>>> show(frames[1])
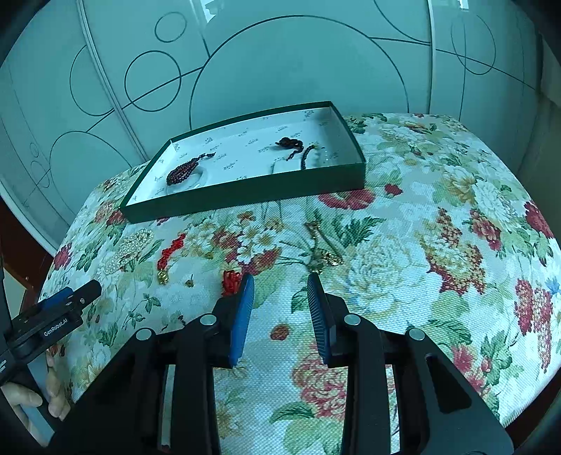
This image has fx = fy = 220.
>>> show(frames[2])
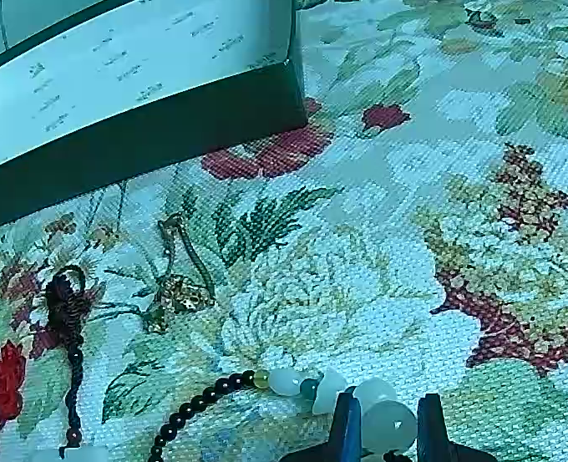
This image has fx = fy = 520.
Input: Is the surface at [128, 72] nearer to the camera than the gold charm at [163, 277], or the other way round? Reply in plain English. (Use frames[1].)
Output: It looks like the gold charm at [163, 277] is nearer.
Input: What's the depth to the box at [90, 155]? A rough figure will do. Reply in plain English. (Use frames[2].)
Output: Approximately 238 millimeters.
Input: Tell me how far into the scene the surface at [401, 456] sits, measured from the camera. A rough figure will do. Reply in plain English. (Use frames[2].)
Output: It's about 125 millimeters away.
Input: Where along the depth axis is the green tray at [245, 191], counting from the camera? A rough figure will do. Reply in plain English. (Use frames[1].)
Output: About 230 millimeters.
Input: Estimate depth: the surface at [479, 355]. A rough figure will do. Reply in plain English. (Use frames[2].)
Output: It's 138 millimeters away.
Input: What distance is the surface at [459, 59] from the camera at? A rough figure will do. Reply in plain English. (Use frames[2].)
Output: Roughly 243 millimeters from the viewpoint.
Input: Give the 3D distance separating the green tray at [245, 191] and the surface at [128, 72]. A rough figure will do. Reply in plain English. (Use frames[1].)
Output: Straight line: 430 millimeters.
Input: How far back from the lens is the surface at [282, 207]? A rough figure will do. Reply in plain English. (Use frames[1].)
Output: It's about 233 millimeters away.
